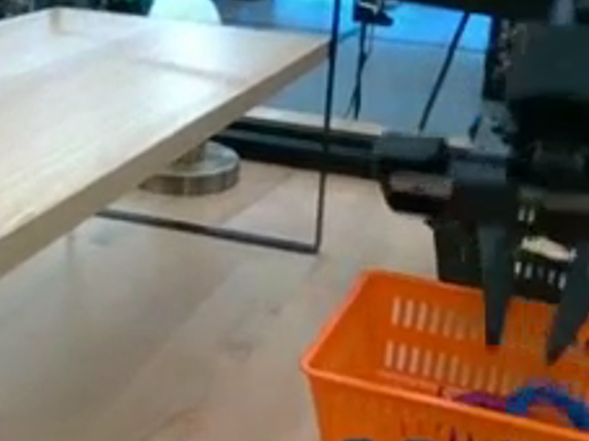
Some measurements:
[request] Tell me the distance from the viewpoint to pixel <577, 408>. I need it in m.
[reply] 0.387 m.
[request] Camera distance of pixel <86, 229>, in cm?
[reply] 62.8 cm.
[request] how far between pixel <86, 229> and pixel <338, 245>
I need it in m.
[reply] 0.187 m.
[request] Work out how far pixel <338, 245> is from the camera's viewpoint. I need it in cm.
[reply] 62.9 cm.
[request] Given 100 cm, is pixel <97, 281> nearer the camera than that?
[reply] Yes.
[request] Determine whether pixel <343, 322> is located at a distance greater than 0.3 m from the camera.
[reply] Yes.
